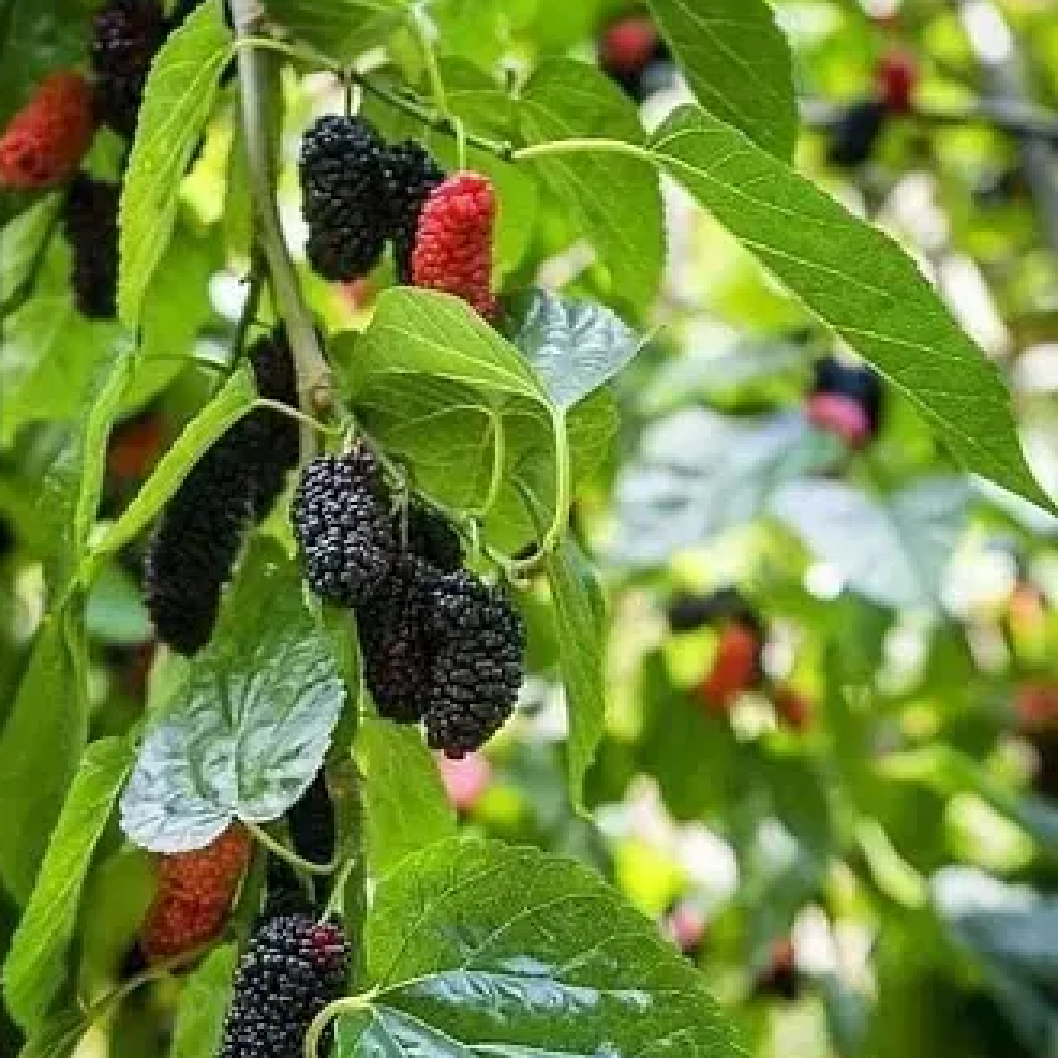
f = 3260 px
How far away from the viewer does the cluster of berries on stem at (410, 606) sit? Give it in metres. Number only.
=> 0.447
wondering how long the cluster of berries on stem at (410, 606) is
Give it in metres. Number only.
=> 0.044
